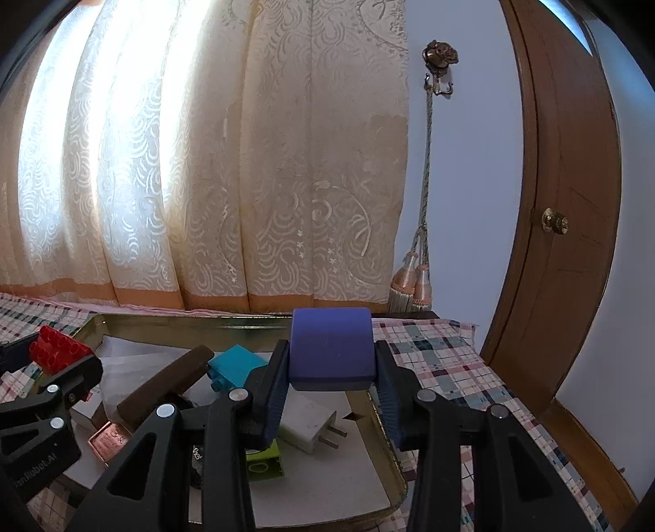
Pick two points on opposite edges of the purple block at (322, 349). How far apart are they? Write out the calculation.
Actual size ≈ 3.8 cm
Endpoints: (290, 349), (373, 349)
Apparent size = 373 - 290 = 83 px
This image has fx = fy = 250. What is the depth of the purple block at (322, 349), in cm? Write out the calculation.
Distance = focal length × actual size / apparent size = 250 × 3.8 / 83 = 11.4 cm
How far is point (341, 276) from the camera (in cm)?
34.9
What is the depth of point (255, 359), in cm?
20.2
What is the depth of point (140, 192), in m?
0.244
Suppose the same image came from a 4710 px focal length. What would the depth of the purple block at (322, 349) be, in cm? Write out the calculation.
Distance = focal length × actual size / apparent size = 4710 × 3.8 / 83 = 215.6 cm
